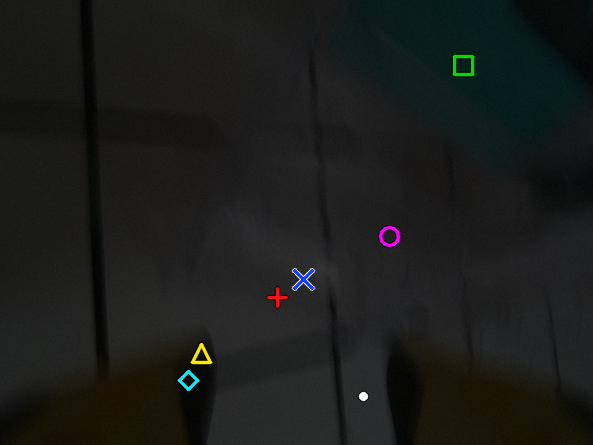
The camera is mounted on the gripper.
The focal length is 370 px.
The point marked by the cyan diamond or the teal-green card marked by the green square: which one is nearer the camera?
the point marked by the cyan diamond
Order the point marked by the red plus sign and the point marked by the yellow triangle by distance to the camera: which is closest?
the point marked by the yellow triangle
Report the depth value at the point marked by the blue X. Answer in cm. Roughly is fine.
17 centimeters
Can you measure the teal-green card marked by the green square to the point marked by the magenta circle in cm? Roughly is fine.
11 centimeters
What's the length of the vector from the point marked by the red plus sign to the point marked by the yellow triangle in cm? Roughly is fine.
8 centimeters
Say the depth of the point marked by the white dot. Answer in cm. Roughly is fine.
18 centimeters
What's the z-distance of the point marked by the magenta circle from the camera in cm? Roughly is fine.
20 centimeters
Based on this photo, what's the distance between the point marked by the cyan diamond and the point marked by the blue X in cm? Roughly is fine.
10 centimeters
